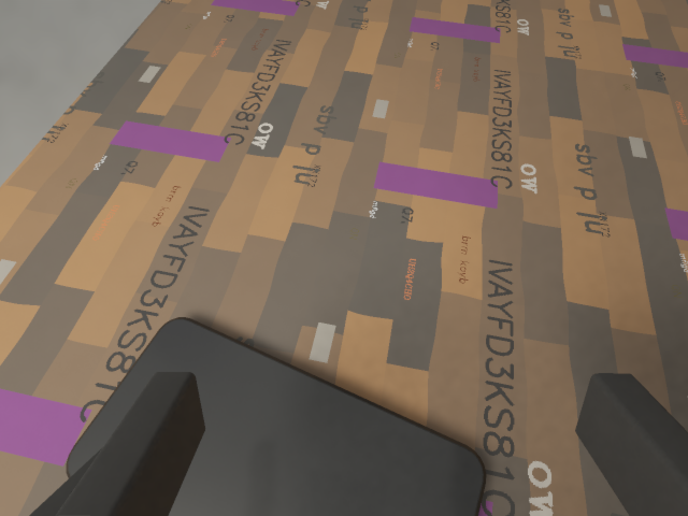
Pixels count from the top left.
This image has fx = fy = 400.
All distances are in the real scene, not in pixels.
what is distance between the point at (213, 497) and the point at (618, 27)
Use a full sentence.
The estimated distance from the point at (618, 27) to the point at (213, 497) is 17.0 inches.
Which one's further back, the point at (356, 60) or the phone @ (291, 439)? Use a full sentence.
Of the two, the point at (356, 60) and the phone @ (291, 439), the farther is the point at (356, 60).
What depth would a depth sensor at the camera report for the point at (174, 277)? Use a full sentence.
The camera's distance to the point at (174, 277) comes out to 8.0 inches.
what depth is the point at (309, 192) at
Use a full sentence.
Seen from the camera, the point at (309, 192) lies at a depth of 9.2 inches.
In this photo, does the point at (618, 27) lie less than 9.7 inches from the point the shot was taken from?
nope
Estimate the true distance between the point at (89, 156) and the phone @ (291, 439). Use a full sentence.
The distance of the point at (89, 156) from the phone @ (291, 439) is about 8.3 inches.
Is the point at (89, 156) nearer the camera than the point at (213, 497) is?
nope
